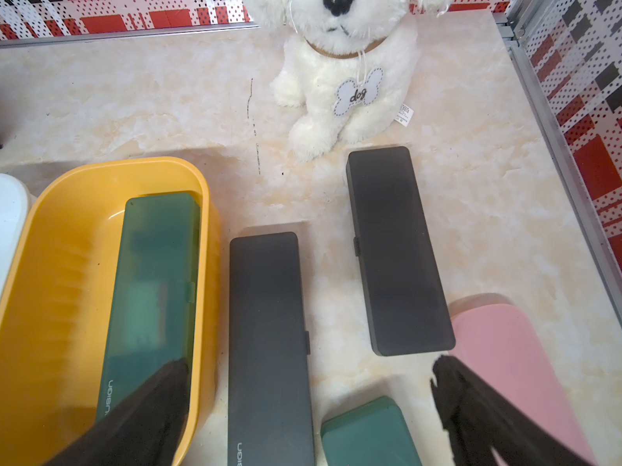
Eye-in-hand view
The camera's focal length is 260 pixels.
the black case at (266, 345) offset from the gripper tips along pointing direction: 10.2cm.
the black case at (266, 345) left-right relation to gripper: Left.
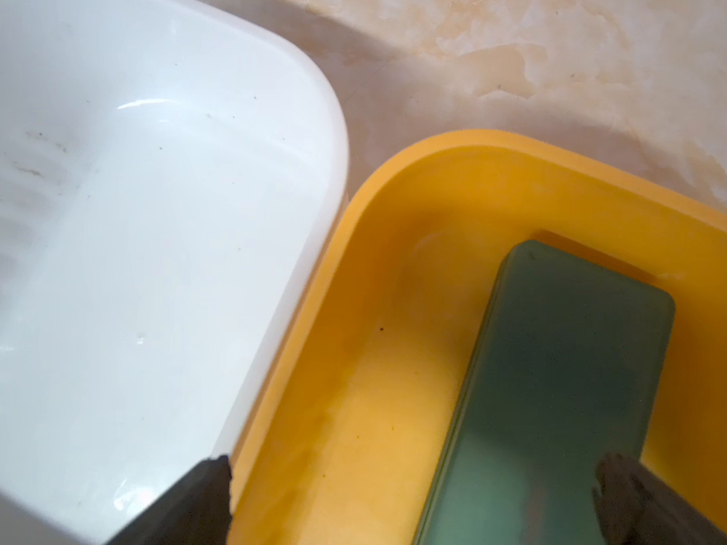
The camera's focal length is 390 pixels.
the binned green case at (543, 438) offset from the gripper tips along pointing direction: 4.6cm.
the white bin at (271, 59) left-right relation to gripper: Left.
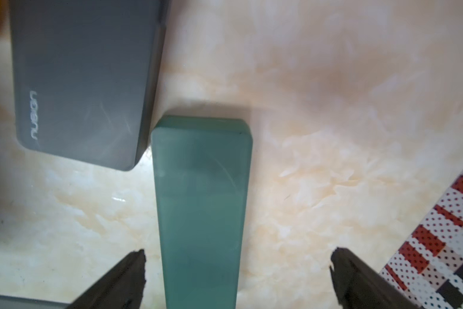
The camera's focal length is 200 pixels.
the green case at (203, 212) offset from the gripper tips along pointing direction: 5.5cm.
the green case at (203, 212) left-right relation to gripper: Left.
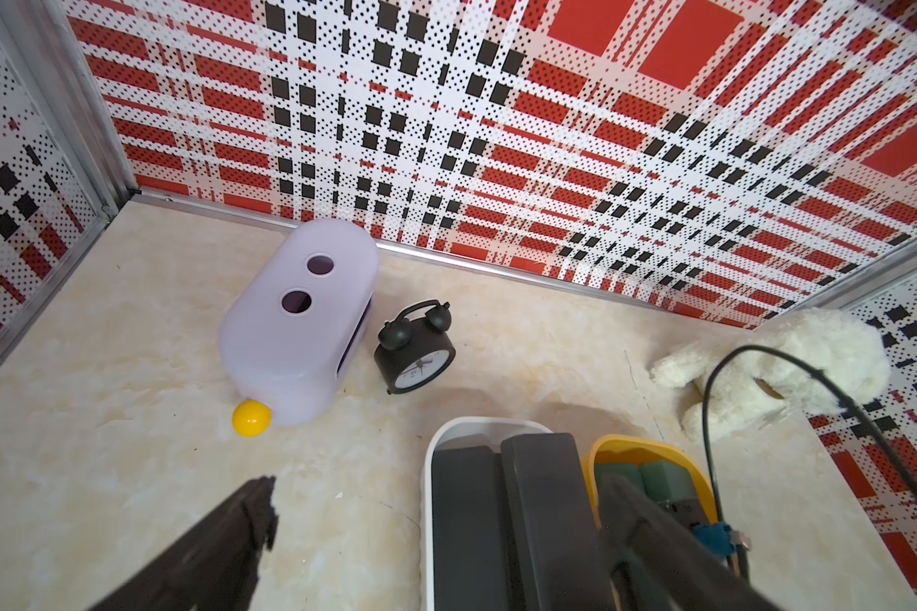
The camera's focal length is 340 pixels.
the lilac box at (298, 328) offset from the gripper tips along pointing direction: 19.7cm.
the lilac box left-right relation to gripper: Left.
